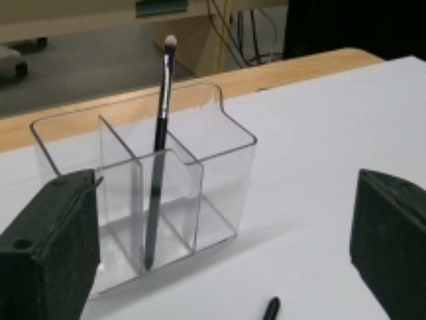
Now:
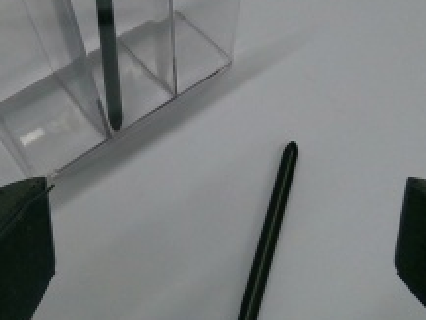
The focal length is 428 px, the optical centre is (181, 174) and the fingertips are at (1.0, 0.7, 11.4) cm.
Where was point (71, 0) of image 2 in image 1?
[143, 180]
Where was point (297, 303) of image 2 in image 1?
out of view
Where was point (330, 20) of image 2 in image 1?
[312, 215]
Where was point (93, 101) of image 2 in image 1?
[137, 245]
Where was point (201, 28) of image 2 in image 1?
[217, 208]
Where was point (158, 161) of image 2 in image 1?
[173, 299]
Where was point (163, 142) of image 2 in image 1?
[179, 285]
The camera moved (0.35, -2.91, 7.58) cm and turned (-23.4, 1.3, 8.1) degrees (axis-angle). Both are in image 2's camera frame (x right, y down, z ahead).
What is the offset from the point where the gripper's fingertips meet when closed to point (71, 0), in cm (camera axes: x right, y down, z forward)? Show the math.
In image 1: (143, 180)
Lens distortion: small
With the camera's turn undone = (143, 180) rotated by (23.4, -1.3, -8.1) degrees = (118, 3)
Shift in x = 118 - 71 = 47 px
Pixels from centre = 118 - 181 = -63 px
Depth = (focal length × move right - pixels from centre × move ahead) / shift = (428 × 0.35 - (-63) × 7.58) / 47 = (149.8 - (-477.54)) / 47 = 627.34 / 47 = 13.3 cm
Right of the camera = (x - centre x) × depth / focal length = (71 - 181) × 13.3 / 428 = -3.4 cm
Down from the camera = (y - centre y) × depth / focal length = (0 - 174) × 13.3 / 428 = -5.4 cm
From the fingertips = (right, down, depth) - fingertips = (-3.4, -5.4, 13.3) - (1.0, 0.7, 11.4) = (-4.4, -6.1, 1.9) cm
Would closing now pinch that exact spot? no
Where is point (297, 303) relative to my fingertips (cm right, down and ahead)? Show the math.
In image 1: out of view, so can't triangulate
Depth ≈ 17.5 cm
Right of the camera = (x - centre x) × depth / focal length = (297 - 181) × 17.5 / 428 = 4.7 cm
Down from the camera = (y - centre y) × depth / focal length = (303 - 174) × 17.5 / 428 = 5.3 cm
From the fingertips = (right, down, depth) - fingertips = (4.7, 5.3, 17.5) - (1.0, 0.7, 11.4) = (3.7, 4.6, 6.1) cm
Would closing now pinch that exact spot? no
